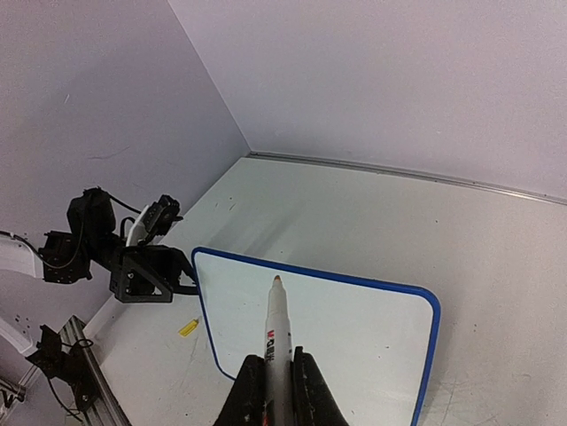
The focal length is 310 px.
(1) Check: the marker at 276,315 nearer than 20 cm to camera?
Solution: Yes.
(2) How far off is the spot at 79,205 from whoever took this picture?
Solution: 37.5 cm.
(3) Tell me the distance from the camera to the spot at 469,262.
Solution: 40.3 cm.
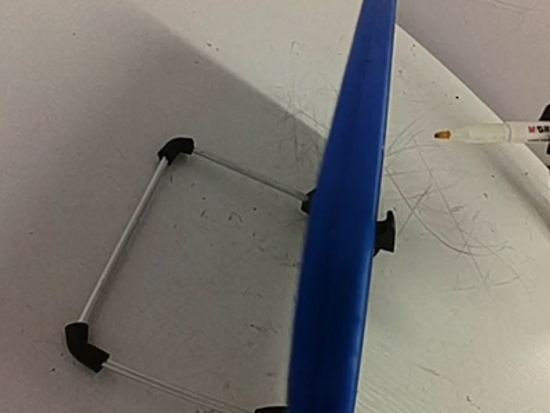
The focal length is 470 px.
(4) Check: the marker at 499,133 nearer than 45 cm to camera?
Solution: Yes.
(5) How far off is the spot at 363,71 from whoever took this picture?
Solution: 6.1 cm.
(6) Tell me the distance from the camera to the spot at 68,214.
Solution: 24.5 cm.
